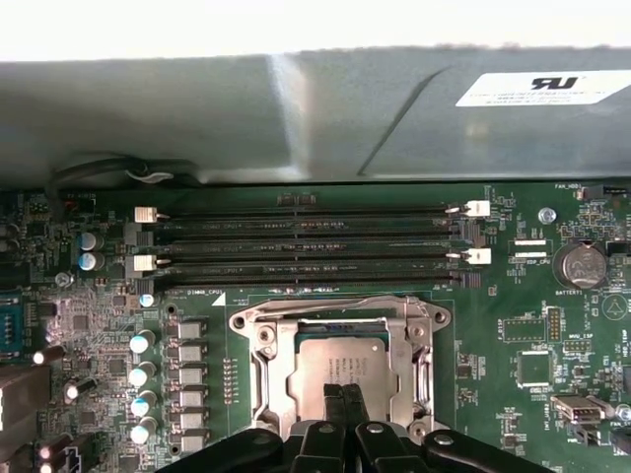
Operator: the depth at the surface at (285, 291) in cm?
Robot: About 18.2 centimeters
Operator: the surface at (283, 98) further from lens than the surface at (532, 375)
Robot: Nope
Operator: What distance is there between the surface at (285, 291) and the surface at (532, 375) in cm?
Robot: About 12.5 centimeters
